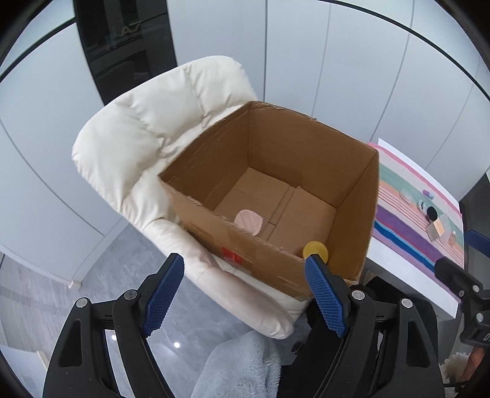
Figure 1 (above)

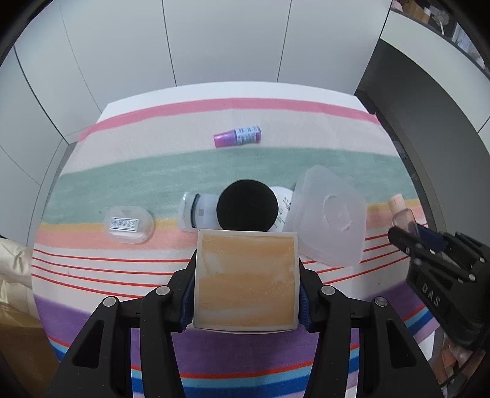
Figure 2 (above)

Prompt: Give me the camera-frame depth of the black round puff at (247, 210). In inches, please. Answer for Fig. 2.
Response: 6.3 in

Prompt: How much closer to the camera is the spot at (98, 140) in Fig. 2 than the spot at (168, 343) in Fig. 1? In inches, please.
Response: 15.5 in

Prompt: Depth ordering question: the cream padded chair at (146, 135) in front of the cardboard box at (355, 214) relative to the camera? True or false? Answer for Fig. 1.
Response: false

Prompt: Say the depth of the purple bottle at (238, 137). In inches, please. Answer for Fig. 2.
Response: 8.3 in

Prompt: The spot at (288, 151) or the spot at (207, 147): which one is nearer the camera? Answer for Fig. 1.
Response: the spot at (207, 147)

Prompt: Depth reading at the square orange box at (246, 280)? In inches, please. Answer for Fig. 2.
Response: 3.2 in

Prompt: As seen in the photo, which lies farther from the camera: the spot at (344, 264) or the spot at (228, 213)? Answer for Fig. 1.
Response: the spot at (228, 213)

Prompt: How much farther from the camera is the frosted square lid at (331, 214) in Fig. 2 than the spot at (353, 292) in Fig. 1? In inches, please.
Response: 3.2 in

